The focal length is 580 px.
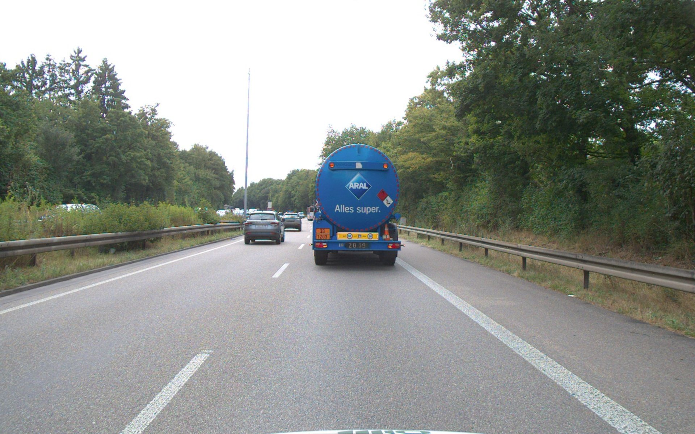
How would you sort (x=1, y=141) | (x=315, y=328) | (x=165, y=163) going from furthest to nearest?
(x=165, y=163), (x=1, y=141), (x=315, y=328)

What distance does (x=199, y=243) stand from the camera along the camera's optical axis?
88.5 ft

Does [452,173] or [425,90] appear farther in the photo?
[425,90]

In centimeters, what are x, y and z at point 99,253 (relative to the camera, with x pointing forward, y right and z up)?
(1743, -758, -114)

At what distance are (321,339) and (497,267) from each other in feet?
36.5

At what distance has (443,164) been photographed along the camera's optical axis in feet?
136

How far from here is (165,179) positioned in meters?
79.7

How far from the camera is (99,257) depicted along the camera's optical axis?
16679mm

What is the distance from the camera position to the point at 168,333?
744 cm

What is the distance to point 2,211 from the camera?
12.0 metres

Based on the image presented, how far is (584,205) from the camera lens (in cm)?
2116

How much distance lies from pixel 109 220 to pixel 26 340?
1199 cm

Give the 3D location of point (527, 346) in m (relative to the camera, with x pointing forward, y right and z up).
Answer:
(6.88, 2.06, -1.50)

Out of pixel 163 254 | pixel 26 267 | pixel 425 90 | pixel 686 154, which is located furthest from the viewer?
pixel 425 90

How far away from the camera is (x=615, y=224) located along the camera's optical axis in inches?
705

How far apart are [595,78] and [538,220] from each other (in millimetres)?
10736

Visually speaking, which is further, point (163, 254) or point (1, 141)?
point (1, 141)

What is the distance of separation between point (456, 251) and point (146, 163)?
164ft

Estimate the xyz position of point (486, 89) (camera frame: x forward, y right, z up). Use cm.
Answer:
(2211, 505, 447)

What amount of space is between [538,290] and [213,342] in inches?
296

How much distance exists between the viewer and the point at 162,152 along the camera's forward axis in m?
76.3

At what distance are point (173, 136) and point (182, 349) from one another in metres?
76.8

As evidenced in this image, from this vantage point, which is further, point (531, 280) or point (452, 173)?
point (452, 173)
